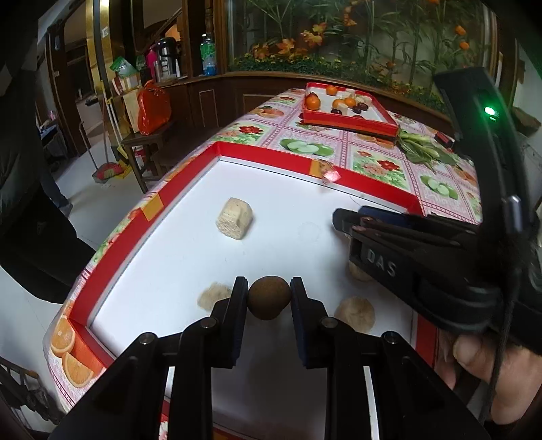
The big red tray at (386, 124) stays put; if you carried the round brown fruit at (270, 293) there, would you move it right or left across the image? Right.
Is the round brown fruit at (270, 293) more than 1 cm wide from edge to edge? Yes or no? Yes.
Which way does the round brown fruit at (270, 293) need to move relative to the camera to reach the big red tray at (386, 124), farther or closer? Farther.
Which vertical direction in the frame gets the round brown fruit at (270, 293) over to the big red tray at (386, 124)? Up.
